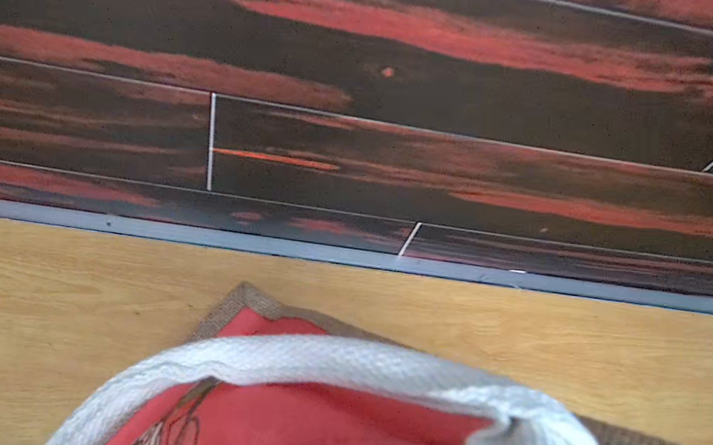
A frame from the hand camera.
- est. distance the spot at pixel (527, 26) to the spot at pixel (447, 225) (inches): 7.7
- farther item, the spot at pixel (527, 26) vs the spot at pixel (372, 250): spot at pixel (372, 250)
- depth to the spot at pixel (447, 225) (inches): 20.6
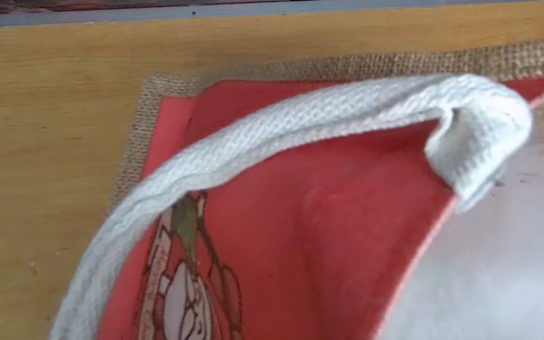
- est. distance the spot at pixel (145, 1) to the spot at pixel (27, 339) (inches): 13.2
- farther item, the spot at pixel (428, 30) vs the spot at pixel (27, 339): spot at pixel (428, 30)
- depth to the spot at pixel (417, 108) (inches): 4.2
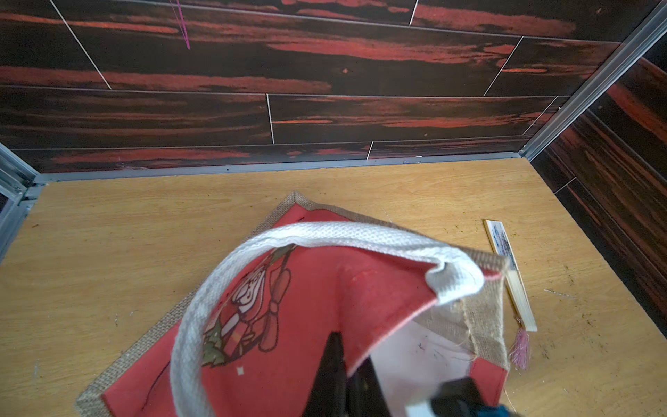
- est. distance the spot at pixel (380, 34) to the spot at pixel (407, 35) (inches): 1.8
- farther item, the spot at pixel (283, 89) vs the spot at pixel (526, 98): spot at pixel (526, 98)
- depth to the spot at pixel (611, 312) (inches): 17.7
